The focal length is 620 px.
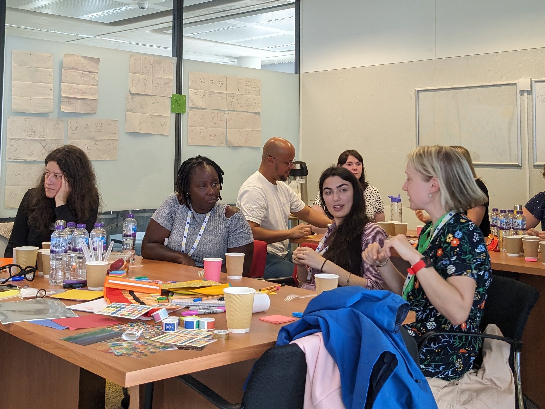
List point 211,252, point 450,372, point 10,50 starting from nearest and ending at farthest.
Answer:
point 450,372 → point 211,252 → point 10,50

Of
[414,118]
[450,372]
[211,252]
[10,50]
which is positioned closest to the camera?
[450,372]

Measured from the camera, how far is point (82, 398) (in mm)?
2266

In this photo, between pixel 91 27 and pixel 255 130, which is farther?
pixel 255 130

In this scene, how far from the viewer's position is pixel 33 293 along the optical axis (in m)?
2.29

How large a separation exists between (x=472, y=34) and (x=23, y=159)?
3.93m

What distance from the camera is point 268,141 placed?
16.4 feet

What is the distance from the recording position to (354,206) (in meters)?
2.94

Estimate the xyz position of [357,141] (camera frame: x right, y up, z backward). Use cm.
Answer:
(86, 63, -636)

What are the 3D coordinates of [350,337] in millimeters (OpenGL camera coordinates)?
(195, -333, -1571)

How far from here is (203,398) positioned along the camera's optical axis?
214 cm

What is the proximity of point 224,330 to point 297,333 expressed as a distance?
10.9 inches

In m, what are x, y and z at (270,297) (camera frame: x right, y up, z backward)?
(-0.01, -0.35, -2.36)

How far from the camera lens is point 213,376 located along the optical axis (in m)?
2.19

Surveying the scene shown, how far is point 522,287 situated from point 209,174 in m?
1.66

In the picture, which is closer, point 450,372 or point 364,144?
point 450,372

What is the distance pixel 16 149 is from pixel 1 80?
1.66 ft

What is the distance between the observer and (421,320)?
2.25m

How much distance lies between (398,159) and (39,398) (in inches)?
175

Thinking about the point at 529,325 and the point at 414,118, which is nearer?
the point at 529,325

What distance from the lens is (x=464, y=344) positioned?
7.39ft

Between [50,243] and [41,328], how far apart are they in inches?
35.9

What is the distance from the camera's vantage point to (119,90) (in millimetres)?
5088
